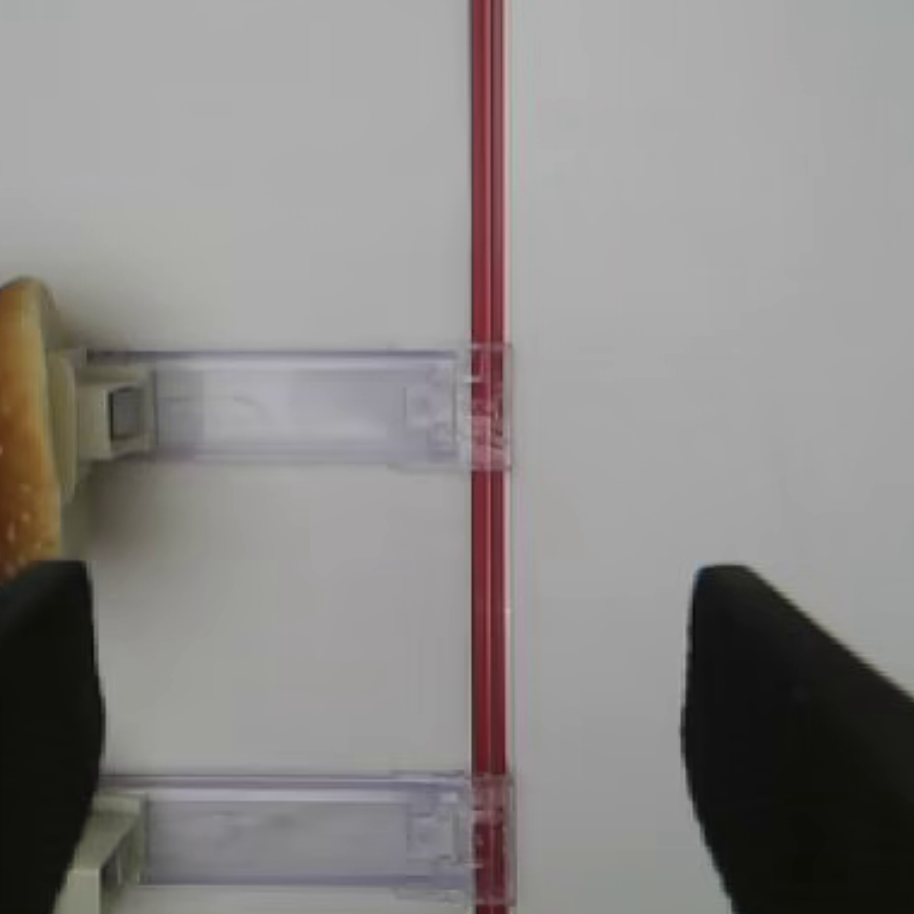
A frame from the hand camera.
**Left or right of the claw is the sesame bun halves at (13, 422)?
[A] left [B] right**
[A]

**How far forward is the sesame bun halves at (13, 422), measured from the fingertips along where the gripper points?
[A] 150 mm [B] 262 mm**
[A]

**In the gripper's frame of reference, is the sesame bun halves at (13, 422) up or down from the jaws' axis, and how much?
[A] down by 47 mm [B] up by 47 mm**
[A]

